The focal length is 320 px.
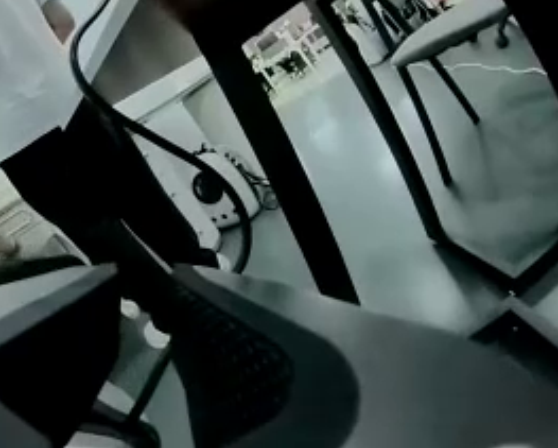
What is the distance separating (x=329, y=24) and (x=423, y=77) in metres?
1.569

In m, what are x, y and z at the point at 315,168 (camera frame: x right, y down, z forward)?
(0.207, -0.298, 1.874)

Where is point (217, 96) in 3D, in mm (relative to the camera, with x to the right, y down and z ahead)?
(-326, -721, 1748)

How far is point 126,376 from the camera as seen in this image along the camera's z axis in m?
1.115

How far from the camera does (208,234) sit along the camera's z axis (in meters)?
1.590

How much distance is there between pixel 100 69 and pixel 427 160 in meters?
1.248

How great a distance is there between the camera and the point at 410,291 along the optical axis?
2.836 feet

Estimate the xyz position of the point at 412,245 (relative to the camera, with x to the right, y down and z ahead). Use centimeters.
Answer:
(37.9, 7.1, 99.2)

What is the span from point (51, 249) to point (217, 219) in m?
0.819

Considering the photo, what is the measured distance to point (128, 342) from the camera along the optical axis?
1288 millimetres

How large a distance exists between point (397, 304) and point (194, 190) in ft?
3.694

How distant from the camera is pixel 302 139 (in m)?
2.490

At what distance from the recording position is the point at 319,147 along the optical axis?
2.127 metres

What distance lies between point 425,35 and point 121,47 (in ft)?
2.994

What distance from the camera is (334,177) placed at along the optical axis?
1.650m

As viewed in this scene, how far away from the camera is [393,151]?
2.497 ft

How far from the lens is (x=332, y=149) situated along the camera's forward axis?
197.0 centimetres

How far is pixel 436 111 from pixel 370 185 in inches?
19.26
